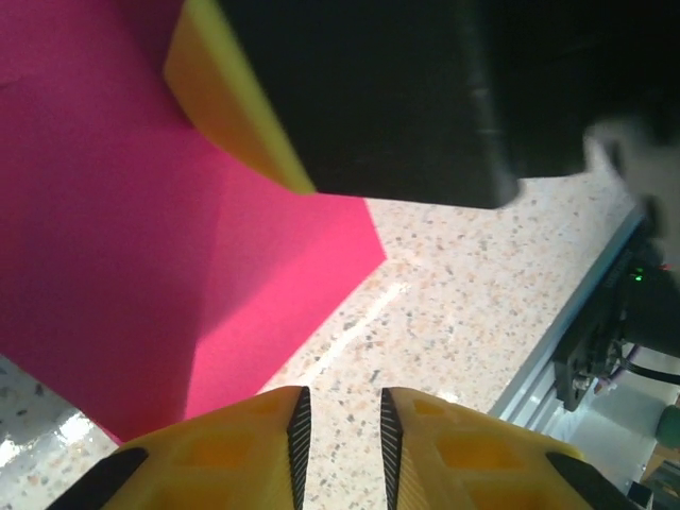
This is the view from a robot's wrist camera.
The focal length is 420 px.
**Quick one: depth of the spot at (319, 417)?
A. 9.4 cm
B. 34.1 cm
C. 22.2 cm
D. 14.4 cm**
D. 14.4 cm

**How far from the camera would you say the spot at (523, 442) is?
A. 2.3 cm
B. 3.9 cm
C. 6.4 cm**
C. 6.4 cm

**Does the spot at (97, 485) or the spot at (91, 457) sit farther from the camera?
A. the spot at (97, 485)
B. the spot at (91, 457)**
B. the spot at (91, 457)

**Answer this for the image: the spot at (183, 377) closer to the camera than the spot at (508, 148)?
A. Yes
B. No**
B. No

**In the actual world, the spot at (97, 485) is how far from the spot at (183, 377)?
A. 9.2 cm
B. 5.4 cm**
B. 5.4 cm

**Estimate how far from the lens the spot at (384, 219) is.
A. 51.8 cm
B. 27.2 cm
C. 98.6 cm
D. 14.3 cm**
D. 14.3 cm

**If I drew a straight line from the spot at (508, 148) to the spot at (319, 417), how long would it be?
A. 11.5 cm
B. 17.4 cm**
A. 11.5 cm

